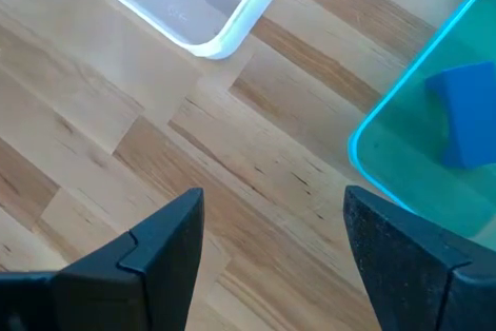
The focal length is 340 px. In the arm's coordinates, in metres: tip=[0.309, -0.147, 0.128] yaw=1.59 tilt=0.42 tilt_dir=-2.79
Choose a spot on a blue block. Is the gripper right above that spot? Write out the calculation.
Blue block: at (464, 86)
Spot straight below the gripper: (287, 175)
Error right in the image ≈ 0.107 m
Error up in the image ≈ 0.057 m
Image right, in the arm's axes = (cos(yaw), sin(yaw)) = (cos(1.59), sin(1.59)) = (-0.019, 1.000)
Image up, in the arm's axes = (-sin(yaw), cos(yaw)) = (-1.000, -0.019)
Move = error right × image right + error up × image up = 0.107 × (-0.019, 1.000) + 0.057 × (-1.000, -0.019) = (-0.059, 0.106) m
Target = tip + move = (0.309, -0.147) + (-0.059, 0.106) = (0.250, -0.041) m
Distance to move = √((-0.059)² + 0.106²) = 0.121 m
Lined up (within 0.02 m)? 0.121 ≥ 0.02, so no
